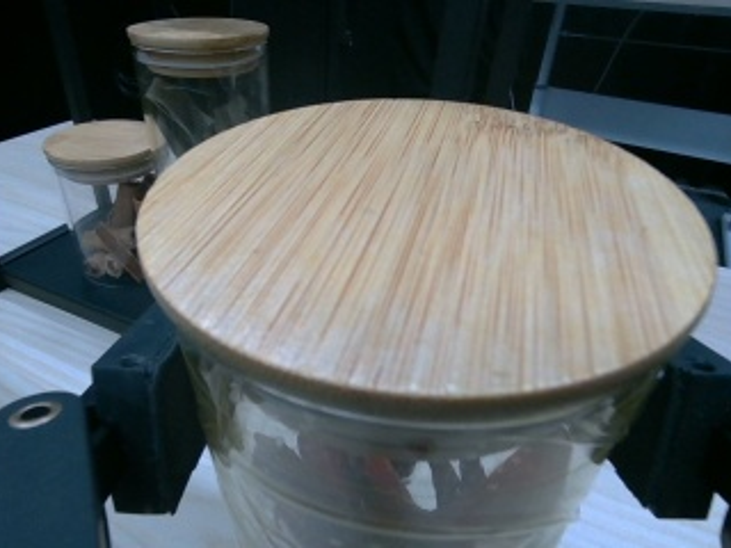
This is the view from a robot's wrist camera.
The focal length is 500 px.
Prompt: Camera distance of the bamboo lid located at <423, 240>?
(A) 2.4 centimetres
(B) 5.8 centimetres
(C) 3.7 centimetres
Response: B

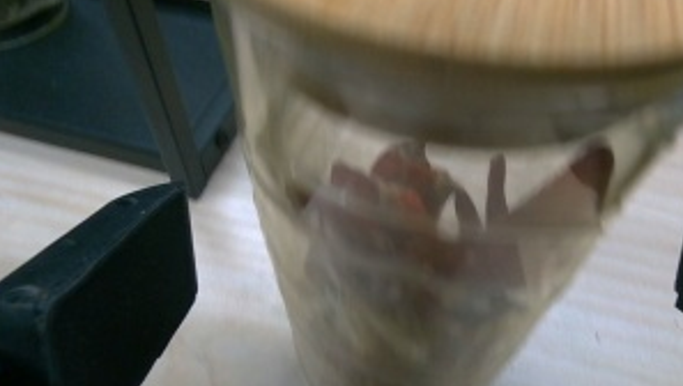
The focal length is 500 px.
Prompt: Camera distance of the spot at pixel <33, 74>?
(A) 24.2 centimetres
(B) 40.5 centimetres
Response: A

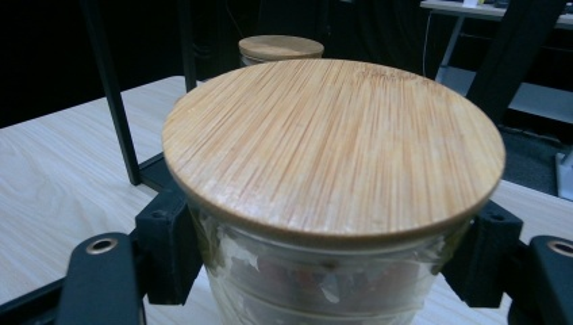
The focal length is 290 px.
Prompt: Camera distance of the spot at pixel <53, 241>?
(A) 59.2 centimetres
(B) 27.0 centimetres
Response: B

